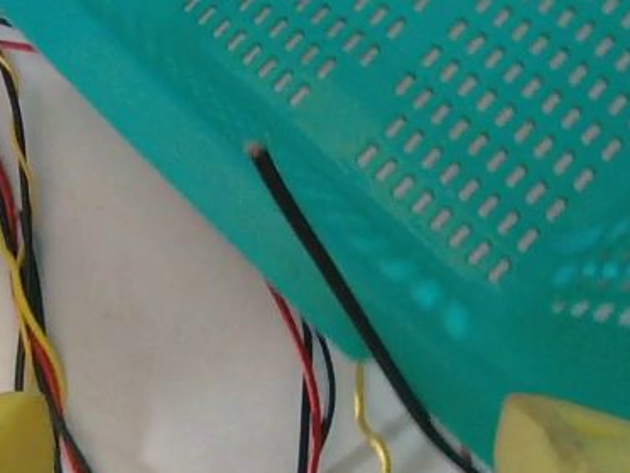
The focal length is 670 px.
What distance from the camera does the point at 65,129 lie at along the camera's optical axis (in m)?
0.266

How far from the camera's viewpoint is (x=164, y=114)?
15.1cm

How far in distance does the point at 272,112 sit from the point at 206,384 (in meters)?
0.105

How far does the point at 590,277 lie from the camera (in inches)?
8.52

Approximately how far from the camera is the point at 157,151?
0.493ft

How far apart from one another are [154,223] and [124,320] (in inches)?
1.51

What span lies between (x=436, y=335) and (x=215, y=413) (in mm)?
125

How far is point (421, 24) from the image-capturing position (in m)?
0.258

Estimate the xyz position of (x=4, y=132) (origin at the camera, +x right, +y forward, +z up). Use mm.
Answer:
(-131, 267, 44)

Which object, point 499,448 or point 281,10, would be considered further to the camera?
point 281,10

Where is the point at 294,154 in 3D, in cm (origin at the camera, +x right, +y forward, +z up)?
(-0.8, 23.8, 3.0)

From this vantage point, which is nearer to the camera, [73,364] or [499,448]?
[499,448]

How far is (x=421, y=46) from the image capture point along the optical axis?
25.6cm

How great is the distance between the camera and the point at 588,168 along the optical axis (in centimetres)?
24.5

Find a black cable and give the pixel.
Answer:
[303, 232]

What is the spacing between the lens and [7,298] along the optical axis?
0.255 meters

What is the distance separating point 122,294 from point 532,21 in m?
0.189

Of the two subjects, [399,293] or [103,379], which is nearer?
[399,293]
